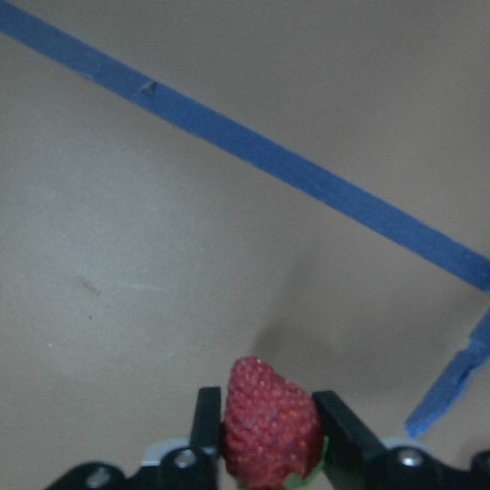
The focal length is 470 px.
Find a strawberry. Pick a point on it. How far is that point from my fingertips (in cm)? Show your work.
Where the fingertips would meet: at (270, 417), depth ~ 16.0 cm
Strawberry: at (272, 426), depth ~ 12.5 cm
Ahead = object depth - fingertip depth = 12.5 - 16.0 = -3.5 cm
Right of the fingertips ~ -0.2 cm
Down from the fingertips ~ -1.0 cm
Total distance = sqrt(ahead**2 + right**2 + down**2) = sqrt((-3.5)**2 + (-0.2)**2 + (-1.0)**2) = 3.6 cm
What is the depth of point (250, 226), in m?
0.161
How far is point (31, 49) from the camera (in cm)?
15.9
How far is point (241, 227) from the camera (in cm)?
16.2
